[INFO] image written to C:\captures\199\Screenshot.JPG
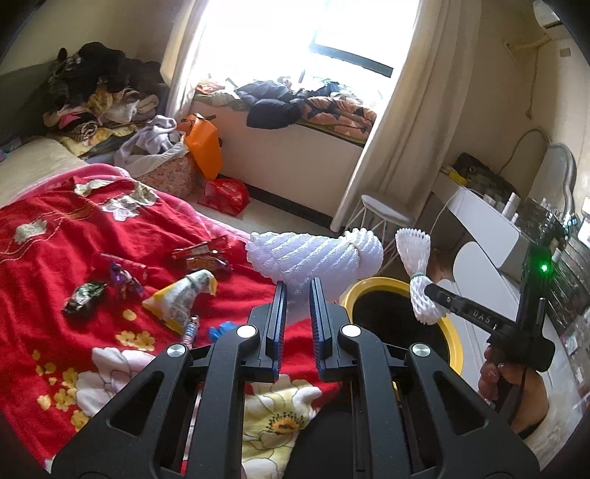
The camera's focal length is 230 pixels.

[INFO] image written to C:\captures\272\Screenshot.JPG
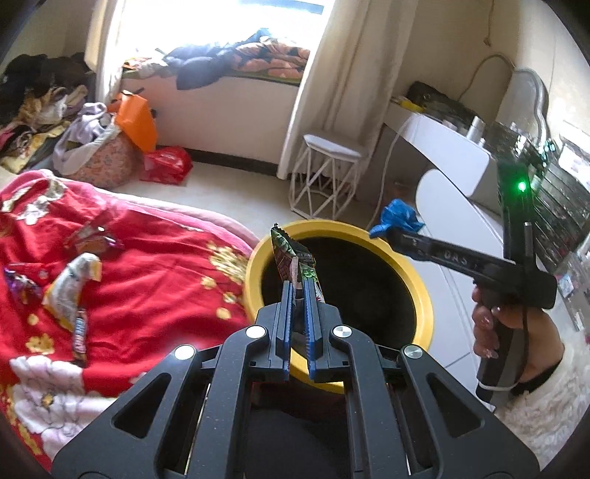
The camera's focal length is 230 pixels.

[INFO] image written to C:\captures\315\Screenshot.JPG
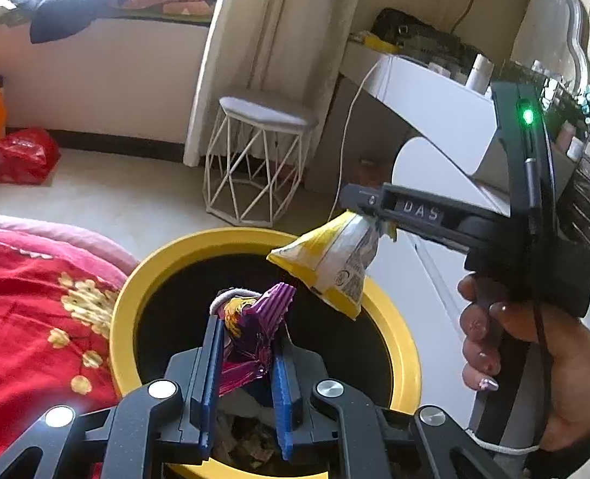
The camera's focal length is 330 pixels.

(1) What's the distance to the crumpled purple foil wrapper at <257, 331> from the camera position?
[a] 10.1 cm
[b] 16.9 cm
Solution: [a]
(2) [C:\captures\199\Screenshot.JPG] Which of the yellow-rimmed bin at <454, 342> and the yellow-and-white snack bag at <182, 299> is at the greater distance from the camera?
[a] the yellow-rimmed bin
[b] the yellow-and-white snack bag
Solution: [a]
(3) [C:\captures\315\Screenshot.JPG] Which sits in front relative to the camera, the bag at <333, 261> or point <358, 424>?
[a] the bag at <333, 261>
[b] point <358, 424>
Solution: [b]
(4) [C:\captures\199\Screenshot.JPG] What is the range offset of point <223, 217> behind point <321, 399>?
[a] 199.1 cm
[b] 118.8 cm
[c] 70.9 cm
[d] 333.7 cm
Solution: [b]
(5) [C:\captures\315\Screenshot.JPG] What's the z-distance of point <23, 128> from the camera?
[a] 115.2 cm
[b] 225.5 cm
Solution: [a]
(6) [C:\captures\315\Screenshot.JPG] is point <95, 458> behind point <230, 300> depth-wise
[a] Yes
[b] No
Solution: [b]
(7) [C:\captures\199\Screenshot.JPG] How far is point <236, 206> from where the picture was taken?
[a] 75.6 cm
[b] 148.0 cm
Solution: [b]
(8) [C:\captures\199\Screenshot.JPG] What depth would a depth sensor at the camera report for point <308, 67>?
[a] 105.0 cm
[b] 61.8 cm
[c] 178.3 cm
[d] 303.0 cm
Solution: [c]
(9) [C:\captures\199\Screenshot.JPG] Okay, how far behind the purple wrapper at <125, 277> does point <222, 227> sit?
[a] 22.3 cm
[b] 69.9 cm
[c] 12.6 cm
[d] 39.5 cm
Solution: [a]
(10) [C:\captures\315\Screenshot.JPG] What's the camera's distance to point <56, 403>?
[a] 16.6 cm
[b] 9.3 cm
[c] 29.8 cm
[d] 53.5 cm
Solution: [a]
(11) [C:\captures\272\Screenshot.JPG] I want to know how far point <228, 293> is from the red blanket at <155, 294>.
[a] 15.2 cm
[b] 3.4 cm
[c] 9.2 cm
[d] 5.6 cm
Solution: [c]
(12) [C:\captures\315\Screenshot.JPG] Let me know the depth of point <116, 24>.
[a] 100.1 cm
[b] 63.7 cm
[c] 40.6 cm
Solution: [a]
